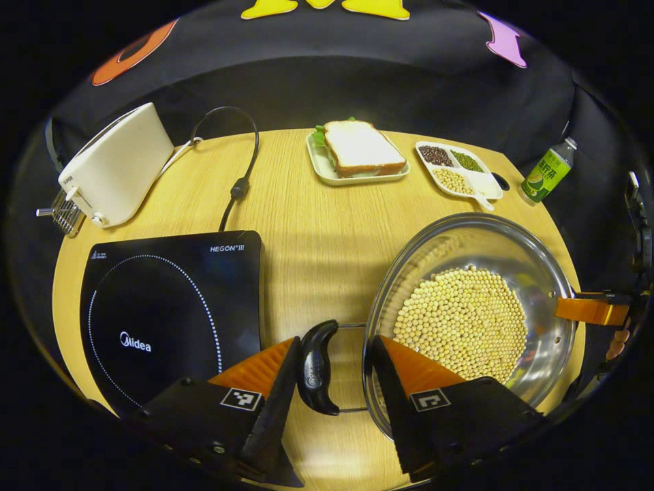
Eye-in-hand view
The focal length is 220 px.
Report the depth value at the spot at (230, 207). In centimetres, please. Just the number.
24.1
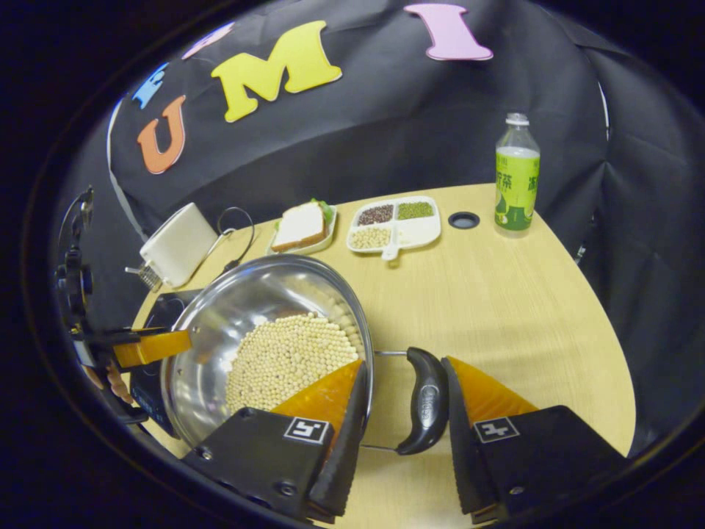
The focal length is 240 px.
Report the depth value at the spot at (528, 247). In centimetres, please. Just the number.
27.0
